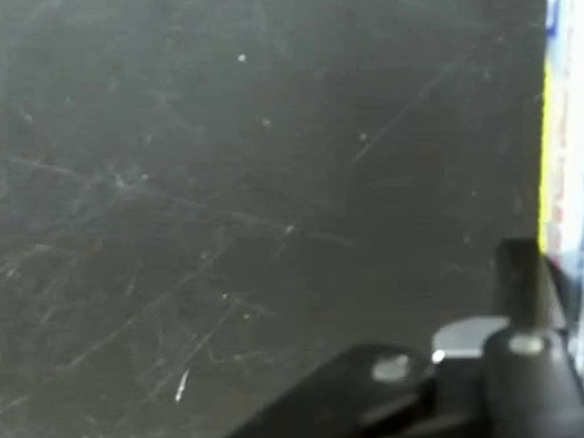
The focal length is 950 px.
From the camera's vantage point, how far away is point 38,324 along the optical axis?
0.23m

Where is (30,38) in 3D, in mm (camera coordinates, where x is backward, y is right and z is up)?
(-196, -51, 36)

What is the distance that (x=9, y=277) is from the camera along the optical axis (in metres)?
0.22

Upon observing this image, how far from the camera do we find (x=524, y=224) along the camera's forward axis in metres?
0.20

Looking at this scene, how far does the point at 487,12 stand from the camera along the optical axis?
0.18 metres

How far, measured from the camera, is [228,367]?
22.5 centimetres

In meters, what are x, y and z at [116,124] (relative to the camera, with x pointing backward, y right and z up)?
(-0.202, -0.035, 0.020)

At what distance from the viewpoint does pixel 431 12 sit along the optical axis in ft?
0.60

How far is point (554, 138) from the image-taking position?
0.499 feet

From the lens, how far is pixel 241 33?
190 millimetres

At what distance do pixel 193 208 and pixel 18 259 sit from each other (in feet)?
0.14

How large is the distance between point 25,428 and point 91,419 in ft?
0.05

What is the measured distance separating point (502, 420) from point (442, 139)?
0.322 ft

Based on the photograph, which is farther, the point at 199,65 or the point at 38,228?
the point at 38,228

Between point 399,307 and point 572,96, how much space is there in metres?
0.08

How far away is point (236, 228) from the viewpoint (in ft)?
0.69

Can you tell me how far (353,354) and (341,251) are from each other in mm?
85

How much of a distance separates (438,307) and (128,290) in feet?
0.23

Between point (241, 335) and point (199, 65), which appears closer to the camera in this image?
point (199, 65)

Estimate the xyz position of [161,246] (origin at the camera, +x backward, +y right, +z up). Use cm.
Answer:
(-21.3, -2.8, -0.6)
